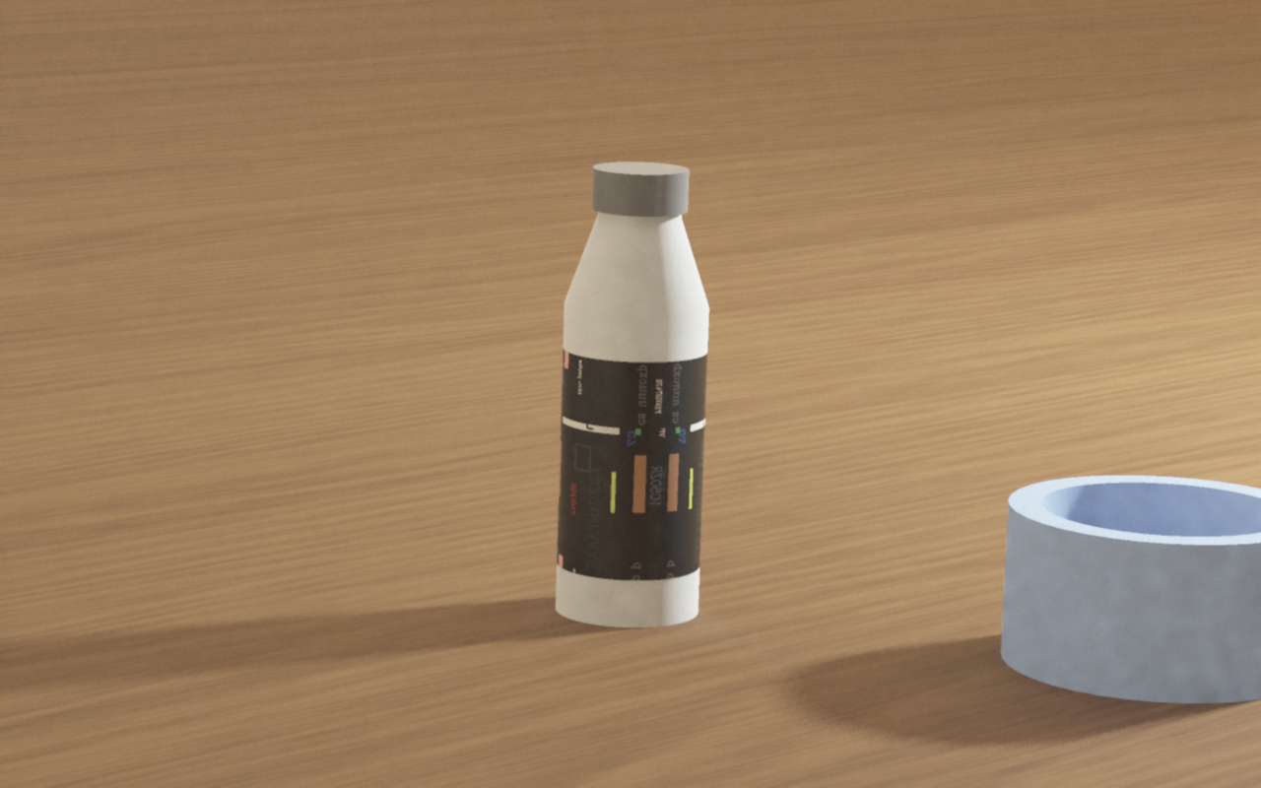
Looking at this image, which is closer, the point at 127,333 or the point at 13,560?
the point at 13,560

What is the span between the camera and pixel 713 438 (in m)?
1.475

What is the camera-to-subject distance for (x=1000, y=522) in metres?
1.344

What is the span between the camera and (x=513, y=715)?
1076 millimetres

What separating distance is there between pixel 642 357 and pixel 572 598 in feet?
0.268

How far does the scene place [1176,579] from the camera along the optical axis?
1.105 m

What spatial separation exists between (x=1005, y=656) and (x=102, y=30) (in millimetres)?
1966

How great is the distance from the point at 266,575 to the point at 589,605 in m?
0.117

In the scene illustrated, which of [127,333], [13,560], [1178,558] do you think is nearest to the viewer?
[1178,558]

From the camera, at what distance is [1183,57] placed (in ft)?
10.067

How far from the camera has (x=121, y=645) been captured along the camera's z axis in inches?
44.80

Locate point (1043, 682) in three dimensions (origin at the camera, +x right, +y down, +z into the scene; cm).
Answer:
(12.4, 8.6, 113.0)

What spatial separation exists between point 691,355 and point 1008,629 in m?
0.130

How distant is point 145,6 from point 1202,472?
1.925 meters

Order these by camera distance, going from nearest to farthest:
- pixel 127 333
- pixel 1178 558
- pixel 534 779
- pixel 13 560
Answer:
pixel 534 779 → pixel 1178 558 → pixel 13 560 → pixel 127 333

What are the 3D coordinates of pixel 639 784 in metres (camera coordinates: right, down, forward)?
(0.003, 0.105, 1.013)

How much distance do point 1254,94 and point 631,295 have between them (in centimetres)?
172.0

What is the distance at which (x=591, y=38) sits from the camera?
120.65 inches

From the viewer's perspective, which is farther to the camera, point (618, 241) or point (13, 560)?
point (13, 560)

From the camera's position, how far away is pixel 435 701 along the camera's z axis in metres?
1.087

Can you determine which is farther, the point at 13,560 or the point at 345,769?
the point at 13,560

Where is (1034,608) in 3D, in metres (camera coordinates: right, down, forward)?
(0.121, 0.064, 1.130)

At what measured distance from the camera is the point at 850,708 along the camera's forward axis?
1094mm
